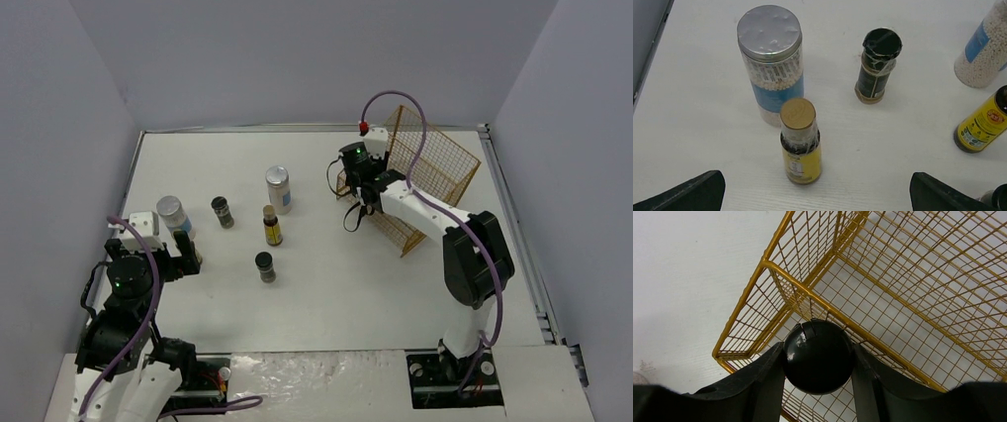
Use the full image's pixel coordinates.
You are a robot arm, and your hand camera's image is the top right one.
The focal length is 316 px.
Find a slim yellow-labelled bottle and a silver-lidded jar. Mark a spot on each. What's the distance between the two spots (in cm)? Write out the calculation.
Slim yellow-labelled bottle: pixel (800, 144), depth ≈ 27.4 cm
Silver-lidded jar: pixel (770, 64), depth ≈ 27.9 cm
Difference across the image ≈ 7.6 cm
Depth difference = 27.9 - 27.4 = 0.5 cm
Straight-line distance = √(difference across the image² + depth difference²) = √(7.6² + 0.5²) = 7.6 cm
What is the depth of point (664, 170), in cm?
37.7
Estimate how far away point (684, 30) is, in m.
0.455
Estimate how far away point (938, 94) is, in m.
0.432
